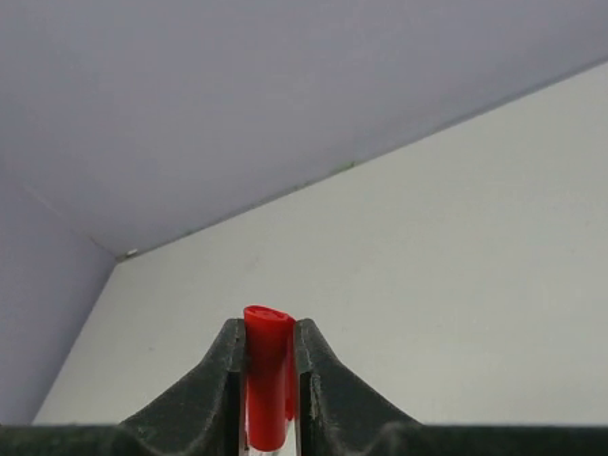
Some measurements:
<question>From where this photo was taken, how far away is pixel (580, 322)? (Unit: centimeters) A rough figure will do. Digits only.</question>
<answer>36</answer>
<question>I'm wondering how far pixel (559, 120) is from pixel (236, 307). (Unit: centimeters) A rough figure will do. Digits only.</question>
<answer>38</answer>
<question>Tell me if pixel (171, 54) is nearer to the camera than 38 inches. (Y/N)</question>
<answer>Y</answer>
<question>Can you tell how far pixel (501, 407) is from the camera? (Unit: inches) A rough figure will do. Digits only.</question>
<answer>14</answer>
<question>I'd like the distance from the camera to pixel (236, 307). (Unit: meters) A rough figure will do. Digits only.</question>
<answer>0.62</answer>
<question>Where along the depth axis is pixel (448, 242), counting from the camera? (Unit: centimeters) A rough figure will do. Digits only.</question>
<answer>49</answer>
